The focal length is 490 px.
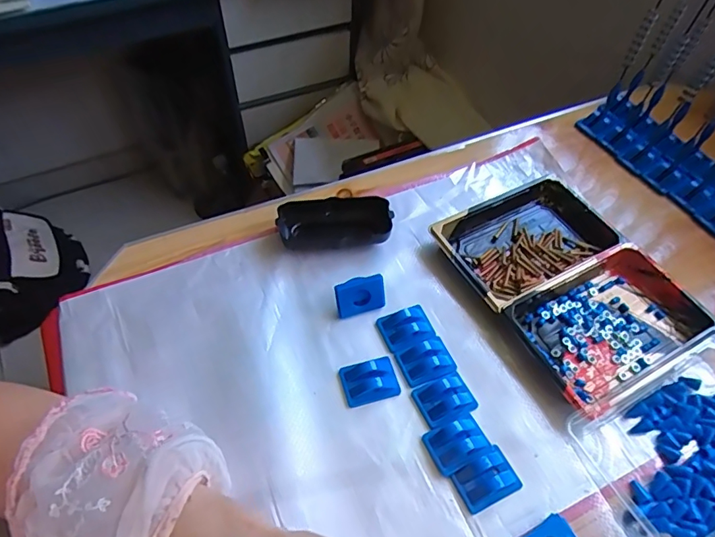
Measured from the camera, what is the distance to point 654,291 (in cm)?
45.7

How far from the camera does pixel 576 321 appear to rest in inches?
17.21

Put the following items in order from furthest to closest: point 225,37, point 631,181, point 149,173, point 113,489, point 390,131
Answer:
point 149,173, point 390,131, point 225,37, point 631,181, point 113,489

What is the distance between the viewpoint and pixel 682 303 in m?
0.45

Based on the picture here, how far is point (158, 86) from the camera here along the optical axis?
1223 millimetres

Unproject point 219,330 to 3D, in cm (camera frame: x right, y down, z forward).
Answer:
(-12.2, 5.5, 42.4)

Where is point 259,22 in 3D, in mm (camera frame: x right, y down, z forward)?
(-215, -538, 1057)

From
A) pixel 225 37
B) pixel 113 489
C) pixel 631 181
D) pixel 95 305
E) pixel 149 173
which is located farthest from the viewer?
pixel 149 173

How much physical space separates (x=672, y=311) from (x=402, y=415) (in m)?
0.27

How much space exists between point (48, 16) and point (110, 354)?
0.77 m

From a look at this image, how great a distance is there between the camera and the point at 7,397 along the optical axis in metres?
0.33

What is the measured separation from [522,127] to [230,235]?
382 millimetres

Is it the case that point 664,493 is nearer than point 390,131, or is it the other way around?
point 664,493

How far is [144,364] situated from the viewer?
1.332 feet

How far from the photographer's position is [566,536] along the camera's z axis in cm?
33.0

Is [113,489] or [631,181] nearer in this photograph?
[113,489]

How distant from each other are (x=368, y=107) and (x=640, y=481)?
1.04 m

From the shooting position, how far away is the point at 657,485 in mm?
357

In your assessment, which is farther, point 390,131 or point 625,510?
point 390,131

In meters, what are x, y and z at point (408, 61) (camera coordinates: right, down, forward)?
(0.124, -0.511, 1.199)

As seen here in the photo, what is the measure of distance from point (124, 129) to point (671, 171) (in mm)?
1383

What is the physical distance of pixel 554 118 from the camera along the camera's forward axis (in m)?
0.62

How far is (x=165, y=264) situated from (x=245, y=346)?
12.4 cm
